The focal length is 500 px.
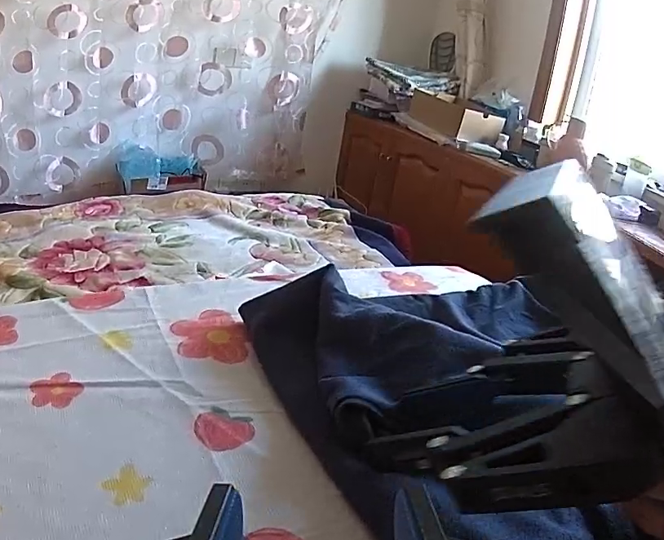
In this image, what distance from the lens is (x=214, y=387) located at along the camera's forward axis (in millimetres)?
299

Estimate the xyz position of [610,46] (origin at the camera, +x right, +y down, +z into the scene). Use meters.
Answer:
(1.042, -0.915, 1.596)

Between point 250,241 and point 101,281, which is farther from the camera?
point 250,241

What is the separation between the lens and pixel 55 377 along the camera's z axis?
0.279 m

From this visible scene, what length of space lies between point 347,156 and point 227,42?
766 millimetres

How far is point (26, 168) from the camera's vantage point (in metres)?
1.692

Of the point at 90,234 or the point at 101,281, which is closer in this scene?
the point at 101,281

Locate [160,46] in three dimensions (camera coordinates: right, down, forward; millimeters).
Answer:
(-651, -913, 1787)

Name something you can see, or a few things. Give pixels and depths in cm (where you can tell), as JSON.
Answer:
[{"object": "dark navy garment", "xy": [397, 352]}, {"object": "cluttered wooden cabinet", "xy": [413, 173], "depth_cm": 195.5}, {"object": "floral quilt", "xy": [136, 254], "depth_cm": 106.5}]

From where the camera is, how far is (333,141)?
2327 mm

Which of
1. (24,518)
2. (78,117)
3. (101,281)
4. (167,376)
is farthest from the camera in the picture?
(78,117)

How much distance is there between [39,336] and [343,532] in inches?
9.84

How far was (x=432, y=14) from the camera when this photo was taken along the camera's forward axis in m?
2.234

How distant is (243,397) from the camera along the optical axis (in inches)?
11.67

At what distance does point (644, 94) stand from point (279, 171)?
1.554 m

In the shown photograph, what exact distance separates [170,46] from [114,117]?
35.1cm

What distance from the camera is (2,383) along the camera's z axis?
26.4 cm

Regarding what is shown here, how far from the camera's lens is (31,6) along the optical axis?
1.449 meters
